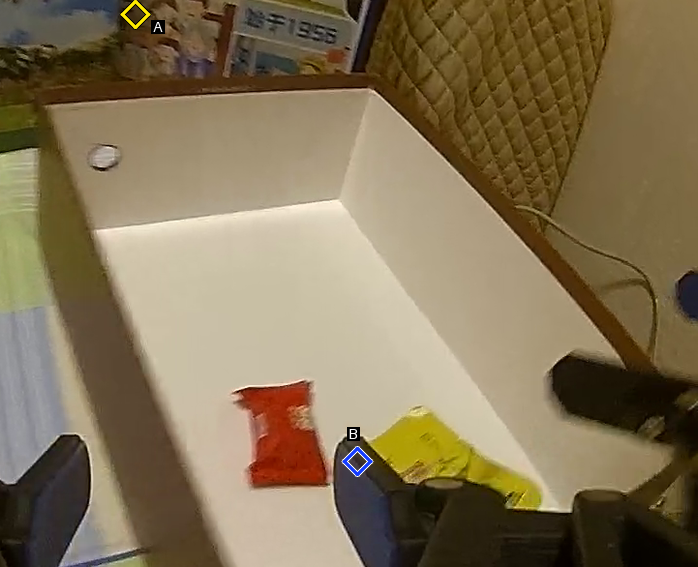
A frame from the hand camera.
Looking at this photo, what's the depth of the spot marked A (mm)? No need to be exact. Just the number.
551
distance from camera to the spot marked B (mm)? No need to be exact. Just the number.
126
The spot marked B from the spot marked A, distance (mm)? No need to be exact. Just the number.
525
